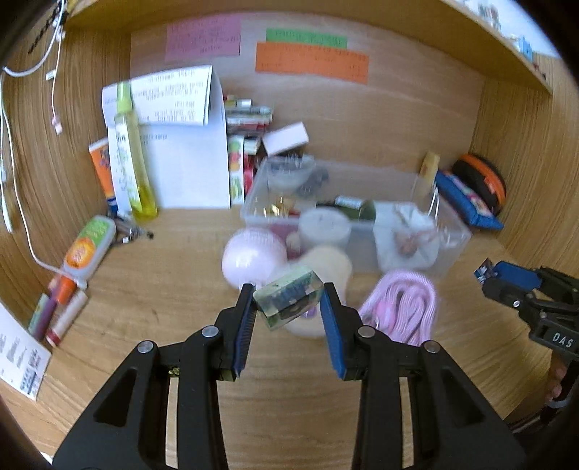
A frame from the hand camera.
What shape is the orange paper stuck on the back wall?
The orange paper is a wide rectangle.

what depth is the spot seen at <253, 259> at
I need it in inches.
Approximately 7.3 inches

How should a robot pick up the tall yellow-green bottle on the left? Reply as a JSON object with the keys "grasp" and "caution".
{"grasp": "Close the fingers around the sides of the bottle's body and lift straight up", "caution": "Keep it upright and avoid knocking the white paper behind it"}

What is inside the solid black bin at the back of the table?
The bin is clear, not black.

